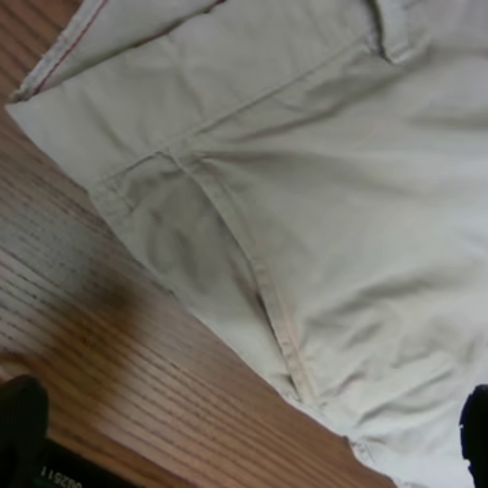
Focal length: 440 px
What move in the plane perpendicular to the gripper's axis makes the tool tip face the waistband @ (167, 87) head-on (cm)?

Left 3.8 centimetres; up 5.0 centimetres

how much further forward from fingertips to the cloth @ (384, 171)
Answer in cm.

Roughly 13.1 centimetres

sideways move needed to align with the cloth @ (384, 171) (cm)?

Right 6.0 centimetres

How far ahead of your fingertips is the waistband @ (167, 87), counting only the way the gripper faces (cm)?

Roughly 12.5 centimetres

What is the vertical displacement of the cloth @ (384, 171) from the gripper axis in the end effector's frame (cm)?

Up 1.2 centimetres

